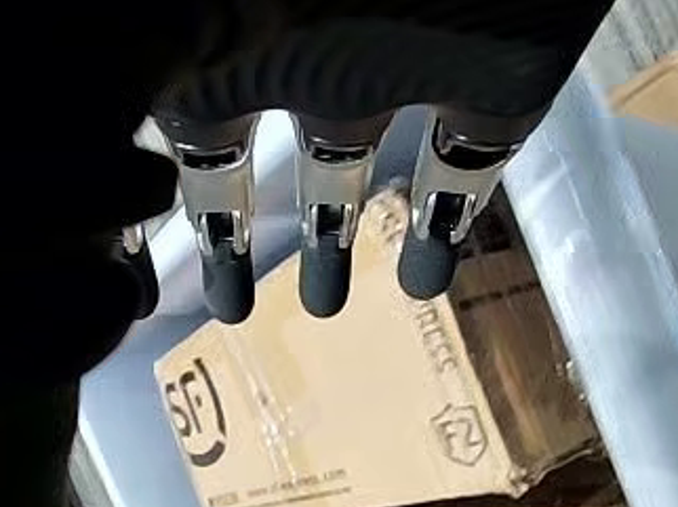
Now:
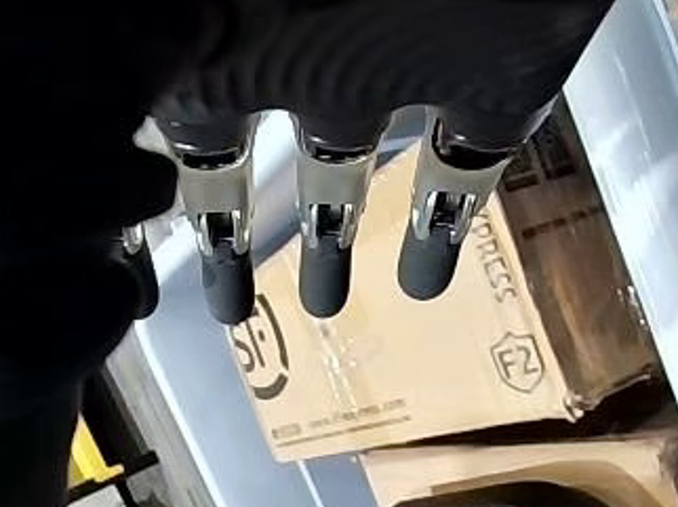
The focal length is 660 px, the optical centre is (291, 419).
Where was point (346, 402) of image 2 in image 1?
[285, 472]
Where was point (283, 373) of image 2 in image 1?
[220, 440]
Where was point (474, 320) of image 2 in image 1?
[414, 390]
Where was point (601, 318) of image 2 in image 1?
[541, 392]
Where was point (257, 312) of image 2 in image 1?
[196, 375]
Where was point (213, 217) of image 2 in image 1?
on the gripper
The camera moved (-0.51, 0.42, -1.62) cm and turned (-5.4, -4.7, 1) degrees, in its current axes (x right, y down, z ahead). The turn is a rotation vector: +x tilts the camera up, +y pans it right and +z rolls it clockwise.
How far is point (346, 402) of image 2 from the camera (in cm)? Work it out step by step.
Match in image 1: (285, 472)
Lens distortion: small
Without the rotation = (285, 472) rotated by (5.4, 4.7, -1) degrees = (340, 409)
Parallax in y = 409 − 402 = 7 px, too small to triangulate
Estimated depth ≈ 42.6 cm
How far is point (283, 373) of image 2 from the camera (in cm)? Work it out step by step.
Match in image 1: (220, 440)
Lens distortion: small
Without the rotation = (220, 440) rotated by (5.4, 4.7, -1) degrees = (274, 379)
Parallax in x = 274 − 283 = -9 px, too small to triangulate
Estimated depth ≈ 47.4 cm
